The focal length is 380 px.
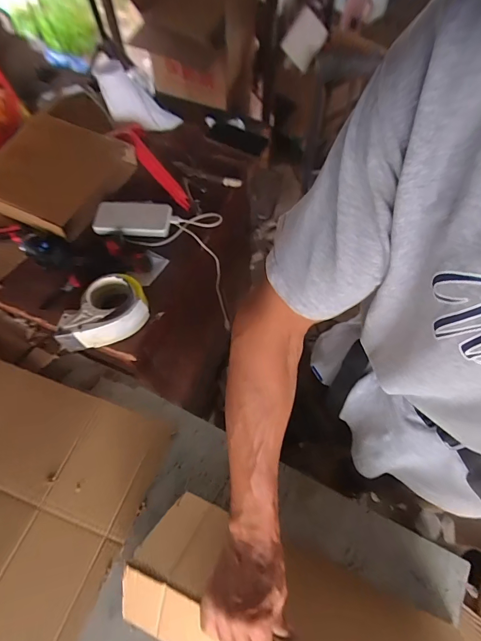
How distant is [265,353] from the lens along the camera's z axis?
386mm

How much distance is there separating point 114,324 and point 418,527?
3.873 ft

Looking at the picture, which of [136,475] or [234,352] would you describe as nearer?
[234,352]

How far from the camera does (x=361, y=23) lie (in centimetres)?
221.7

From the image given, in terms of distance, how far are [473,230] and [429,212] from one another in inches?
1.31

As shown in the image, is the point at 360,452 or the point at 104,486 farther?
the point at 104,486

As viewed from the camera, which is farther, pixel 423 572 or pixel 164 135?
pixel 164 135

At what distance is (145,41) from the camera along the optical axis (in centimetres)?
188.9

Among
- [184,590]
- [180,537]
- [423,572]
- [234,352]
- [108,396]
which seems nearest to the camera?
[234,352]

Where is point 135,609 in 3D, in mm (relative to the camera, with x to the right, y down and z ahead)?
(-158, 435, 568)

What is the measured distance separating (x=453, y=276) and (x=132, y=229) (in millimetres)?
723

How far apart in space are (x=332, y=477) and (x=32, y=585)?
908 mm

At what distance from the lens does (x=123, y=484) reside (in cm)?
65.1

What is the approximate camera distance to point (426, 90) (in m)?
0.204

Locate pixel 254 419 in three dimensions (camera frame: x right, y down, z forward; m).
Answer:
(0.015, 0.106, 0.403)

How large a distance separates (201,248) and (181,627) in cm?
68.9

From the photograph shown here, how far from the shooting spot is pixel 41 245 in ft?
2.601

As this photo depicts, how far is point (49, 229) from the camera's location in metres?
0.818

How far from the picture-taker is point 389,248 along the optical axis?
0.902ft

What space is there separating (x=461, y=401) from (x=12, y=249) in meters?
0.897

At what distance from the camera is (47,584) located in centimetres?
58.5

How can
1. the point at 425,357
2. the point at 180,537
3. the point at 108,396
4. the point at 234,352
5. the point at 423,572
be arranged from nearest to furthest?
1. the point at 425,357
2. the point at 234,352
3. the point at 180,537
4. the point at 423,572
5. the point at 108,396

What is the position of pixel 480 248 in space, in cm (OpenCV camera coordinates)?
(13.9, -4.2, 21.9)
